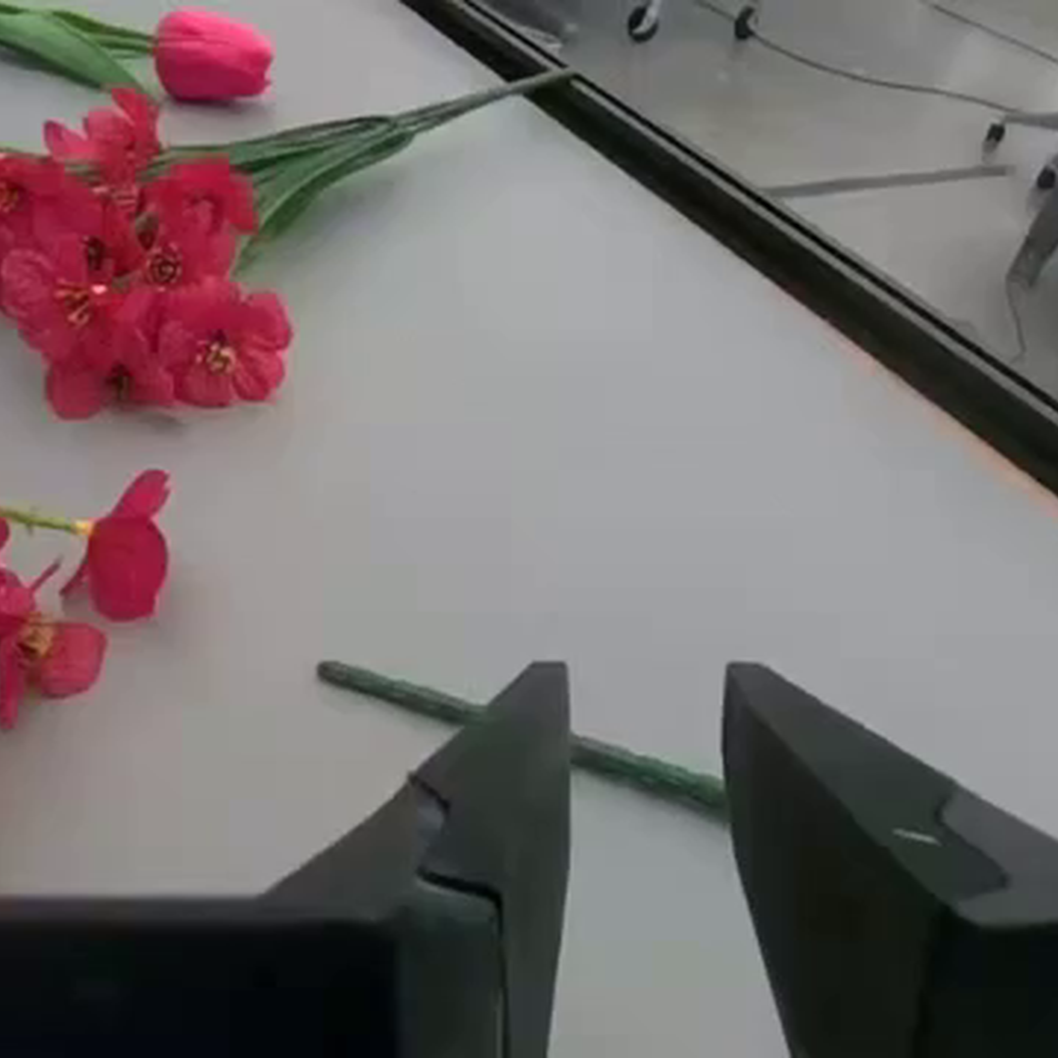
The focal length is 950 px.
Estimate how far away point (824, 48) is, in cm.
380.1
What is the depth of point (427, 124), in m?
0.38
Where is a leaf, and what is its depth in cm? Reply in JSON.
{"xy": [51, 48], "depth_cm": 38.1}
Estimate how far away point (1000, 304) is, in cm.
242.6
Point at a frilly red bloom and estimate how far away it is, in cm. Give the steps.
Position in the image: (124, 562)
Opposite edges: (103, 612), (164, 475)
Span in pixels = sqrt((164 - 103)^2 + (612 - 475)^2) = 150 px
Real span: about 3.1 cm
Depth = focal length * real span / span in pixels = 950 * 3.1 / 150 = 19.6 cm
